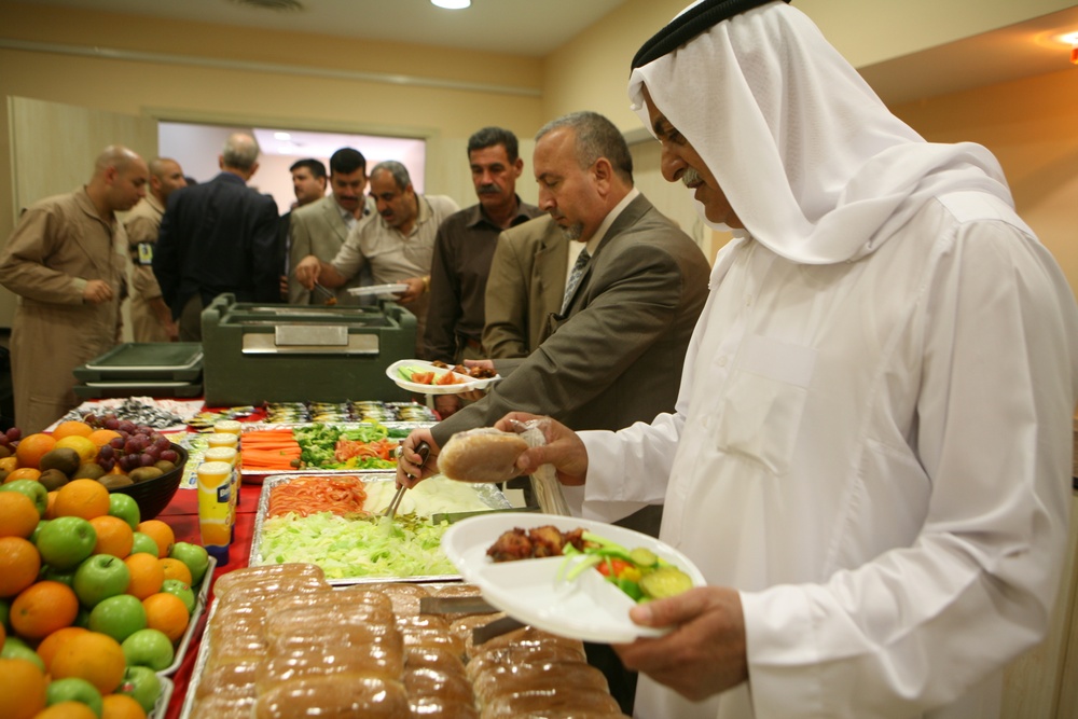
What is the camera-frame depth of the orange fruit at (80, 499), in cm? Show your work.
Edge pixels: (53, 504), (109, 504)
Physical size across the line of sight ≈ 10.1 cm
Size in the image = 109 − 53 = 56 px
Focal length ≈ 760 px
Distance from the camera = focal length × physical size / size in the image = 760 × 10.1 / 56 = 137.1 cm
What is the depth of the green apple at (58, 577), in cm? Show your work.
Edge pixels: (39, 573), (73, 577)
Physical size across the line of sight ≈ 5.7 cm
Size in the image = √((73 − 39)² + (577 − 573)²) = 34 px
Distance from the camera = focal length × physical size / size in the image = 760 × 5.7 / 34 = 127.4 cm
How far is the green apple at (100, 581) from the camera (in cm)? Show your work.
Edge pixels: (73, 590), (126, 566)
Physical size across the line of sight ≈ 9.6 cm
Size in the image = √((126 − 73)² + (590 − 566)²) = 58 px
Distance from the camera = focal length × physical size / size in the image = 760 × 9.6 / 58 = 125.8 cm
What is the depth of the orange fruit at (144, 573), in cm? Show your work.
Edge pixels: (141, 552), (141, 600)
Physical size across the line of sight ≈ 8.4 cm
Size in the image = 600 − 552 = 48 px
Distance from the camera = focal length × physical size / size in the image = 760 × 8.4 / 48 = 133.0 cm
